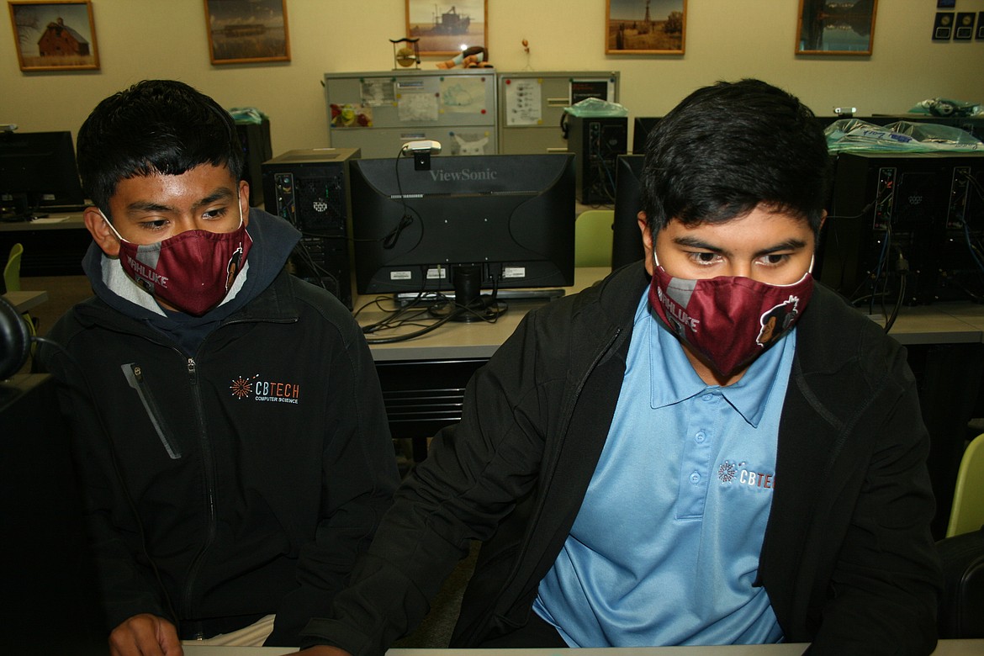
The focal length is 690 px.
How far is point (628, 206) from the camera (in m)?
2.131
